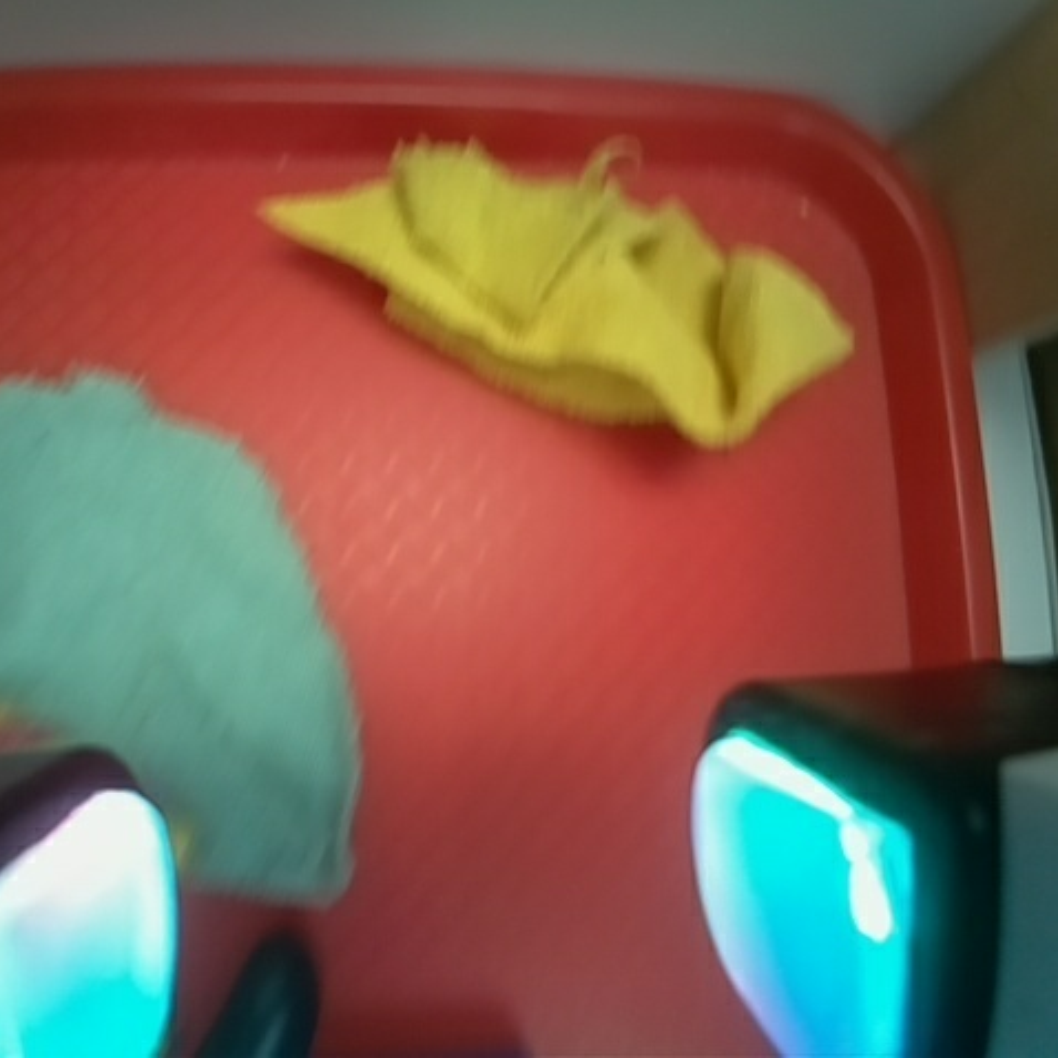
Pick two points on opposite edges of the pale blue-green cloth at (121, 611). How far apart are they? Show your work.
Real size ~ 14.0 cm
Opposite edges: (28, 380), (232, 887)
Size in pixels = sqrt((232 - 28)**2 + (887 - 380)**2) = 547 px
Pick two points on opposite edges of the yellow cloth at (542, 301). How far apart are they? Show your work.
Real size ~ 5.6 cm
Opposite edges: (492, 382), (614, 187)
Size in pixels = sqrt((614 - 492)**2 + (382 - 187)**2) = 230 px
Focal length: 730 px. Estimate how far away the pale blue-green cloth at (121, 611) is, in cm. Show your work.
Distance from the camera = focal length * real size / size in pixels = 730 * 14.0 / 547 = 18.7 cm
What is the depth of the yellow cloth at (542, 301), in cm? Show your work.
Distance from the camera = focal length * real size / size in pixels = 730 * 5.6 / 230 = 17.8 cm
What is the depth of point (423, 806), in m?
0.186
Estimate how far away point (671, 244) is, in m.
0.198
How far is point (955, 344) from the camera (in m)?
0.199
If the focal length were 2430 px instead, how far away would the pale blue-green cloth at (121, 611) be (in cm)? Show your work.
Distance from the camera = focal length * real size / size in pixels = 2430 * 14.0 / 547 = 62.2 cm
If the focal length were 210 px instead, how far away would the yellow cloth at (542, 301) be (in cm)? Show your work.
Distance from the camera = focal length * real size / size in pixels = 210 * 5.6 / 230 = 5.1 cm
